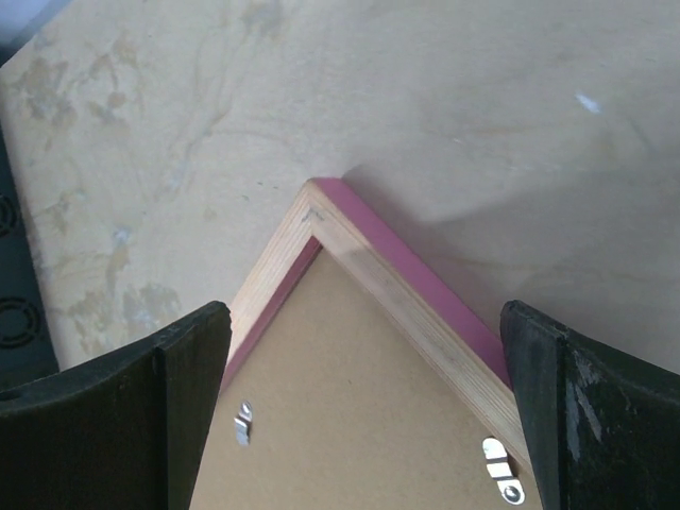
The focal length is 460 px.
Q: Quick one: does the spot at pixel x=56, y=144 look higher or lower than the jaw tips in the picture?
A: The spot at pixel x=56, y=144 is higher in the picture.
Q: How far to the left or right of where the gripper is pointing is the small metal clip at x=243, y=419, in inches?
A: I'd say 2.4 in left.
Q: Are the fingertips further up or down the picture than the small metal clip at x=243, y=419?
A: The fingertips are further up in the picture.
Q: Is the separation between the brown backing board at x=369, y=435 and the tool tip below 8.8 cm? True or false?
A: True
